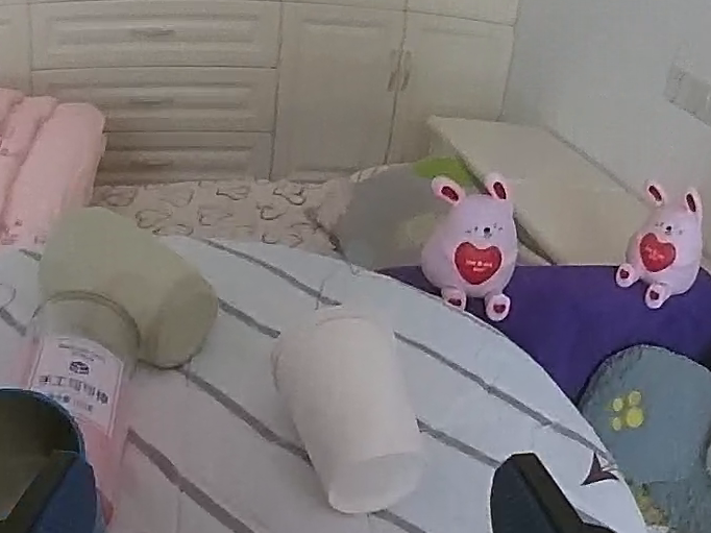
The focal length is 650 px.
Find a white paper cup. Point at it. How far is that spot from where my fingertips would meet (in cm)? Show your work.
Where the fingertips would meet: pixel (294, 476), depth ≈ 12.9 cm
White paper cup: pixel (340, 380), depth ≈ 31.7 cm
Forward = object depth − fingertip depth = 31.7 − 12.9 = 18.8 cm
Right of the fingertips ≈ 2.4 cm
Down from the fingertips ≈ 0.4 cm
Total distance = √(forward² + right² + down²) = √(18.8² + 2.4² + 0.4²) = 19.0 cm
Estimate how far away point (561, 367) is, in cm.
76.7
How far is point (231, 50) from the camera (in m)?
1.890
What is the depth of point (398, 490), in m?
0.308
